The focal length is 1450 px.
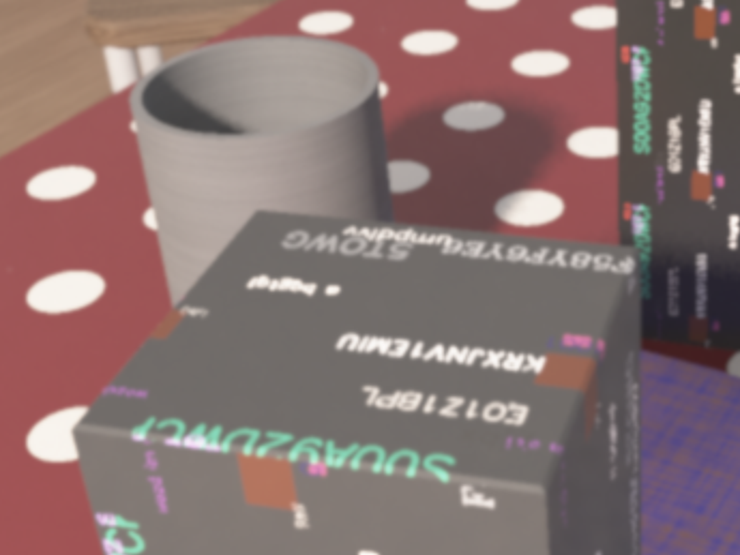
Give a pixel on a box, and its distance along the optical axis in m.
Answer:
[382,517], 0.225 m

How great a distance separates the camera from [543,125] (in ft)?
1.935

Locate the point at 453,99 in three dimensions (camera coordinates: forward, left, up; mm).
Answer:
(618, -35, 76)

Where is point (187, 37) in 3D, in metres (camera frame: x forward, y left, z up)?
(1.451, 0.174, 0.233)

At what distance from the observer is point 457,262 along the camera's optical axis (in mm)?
267

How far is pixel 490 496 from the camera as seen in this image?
0.215 m

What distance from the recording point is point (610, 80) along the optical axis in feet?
2.037

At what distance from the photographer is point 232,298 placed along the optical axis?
0.866ft

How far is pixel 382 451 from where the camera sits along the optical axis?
22.3 cm

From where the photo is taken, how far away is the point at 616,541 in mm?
274

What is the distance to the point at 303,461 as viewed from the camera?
224 mm
